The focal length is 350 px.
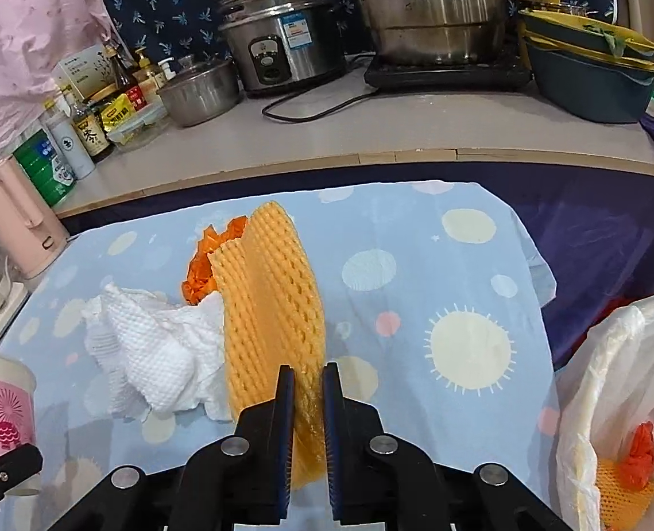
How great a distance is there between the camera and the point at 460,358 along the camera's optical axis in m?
0.228

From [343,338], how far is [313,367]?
134mm

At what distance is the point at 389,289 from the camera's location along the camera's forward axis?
0.284m

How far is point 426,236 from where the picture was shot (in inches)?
12.63

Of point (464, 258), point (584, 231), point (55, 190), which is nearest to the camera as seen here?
point (464, 258)

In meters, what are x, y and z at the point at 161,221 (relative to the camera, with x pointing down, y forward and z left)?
(-0.066, 0.469, 0.235)

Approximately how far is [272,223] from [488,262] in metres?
0.204

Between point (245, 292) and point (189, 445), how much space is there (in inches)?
5.79

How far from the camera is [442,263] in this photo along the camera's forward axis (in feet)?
0.964

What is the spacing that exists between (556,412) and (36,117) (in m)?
1.217

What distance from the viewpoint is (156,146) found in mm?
691

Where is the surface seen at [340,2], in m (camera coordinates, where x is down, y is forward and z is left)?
(-0.691, 0.744, -0.046)

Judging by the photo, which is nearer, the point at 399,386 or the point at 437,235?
the point at 399,386

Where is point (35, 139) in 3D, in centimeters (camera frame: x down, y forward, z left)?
(-31.6, 58.9, 67.6)

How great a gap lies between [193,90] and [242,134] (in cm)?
22.6

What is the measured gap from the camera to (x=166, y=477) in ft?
0.206

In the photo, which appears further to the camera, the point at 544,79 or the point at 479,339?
the point at 544,79

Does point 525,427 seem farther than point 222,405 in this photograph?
No

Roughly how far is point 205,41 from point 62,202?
0.646m

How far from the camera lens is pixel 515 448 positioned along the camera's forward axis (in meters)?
0.176

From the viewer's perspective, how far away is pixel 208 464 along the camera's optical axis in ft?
0.209

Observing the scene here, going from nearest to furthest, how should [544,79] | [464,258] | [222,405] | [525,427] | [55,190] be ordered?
[525,427] → [222,405] → [464,258] → [544,79] → [55,190]

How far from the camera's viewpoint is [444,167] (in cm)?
39.0
